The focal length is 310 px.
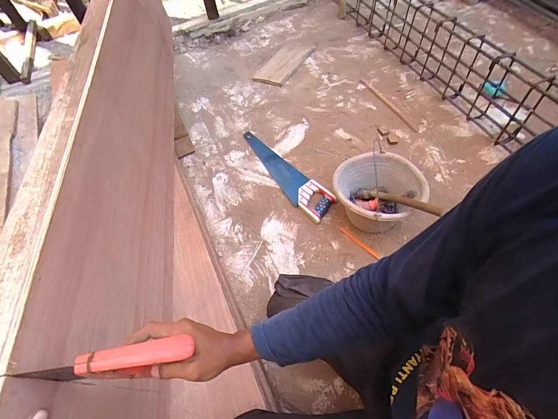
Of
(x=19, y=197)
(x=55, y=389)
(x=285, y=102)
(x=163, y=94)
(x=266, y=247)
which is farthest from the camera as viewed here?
(x=285, y=102)

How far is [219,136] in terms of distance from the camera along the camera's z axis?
136.0 centimetres

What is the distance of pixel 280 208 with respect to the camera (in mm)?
1096

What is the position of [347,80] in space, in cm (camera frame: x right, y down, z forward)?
(32.4, -61.2, 146.4)

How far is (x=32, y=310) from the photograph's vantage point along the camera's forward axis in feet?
1.26

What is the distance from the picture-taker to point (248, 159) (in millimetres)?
1249

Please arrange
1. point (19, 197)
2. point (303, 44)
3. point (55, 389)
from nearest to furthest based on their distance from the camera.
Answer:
point (55, 389) < point (19, 197) < point (303, 44)

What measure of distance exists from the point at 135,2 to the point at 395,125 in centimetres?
109.6

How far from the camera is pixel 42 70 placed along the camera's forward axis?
1959 millimetres

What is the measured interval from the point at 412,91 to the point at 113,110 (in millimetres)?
1189

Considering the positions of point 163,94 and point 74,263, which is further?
point 163,94

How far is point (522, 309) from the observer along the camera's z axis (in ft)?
0.70

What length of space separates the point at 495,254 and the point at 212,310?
67.8 centimetres

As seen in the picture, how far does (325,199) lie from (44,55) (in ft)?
7.10

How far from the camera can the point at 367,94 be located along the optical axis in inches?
51.84

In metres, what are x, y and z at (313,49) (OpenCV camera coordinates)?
(0.184, -0.857, 1.647)

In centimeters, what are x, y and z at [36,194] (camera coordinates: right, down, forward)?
(-38.3, -2.4, 48.5)

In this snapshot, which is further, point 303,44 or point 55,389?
point 303,44

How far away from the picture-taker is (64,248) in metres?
0.47

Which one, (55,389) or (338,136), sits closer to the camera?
(55,389)

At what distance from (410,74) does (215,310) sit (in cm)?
132.4

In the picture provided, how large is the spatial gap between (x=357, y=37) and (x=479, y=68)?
0.63 metres

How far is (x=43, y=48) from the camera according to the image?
2060 mm
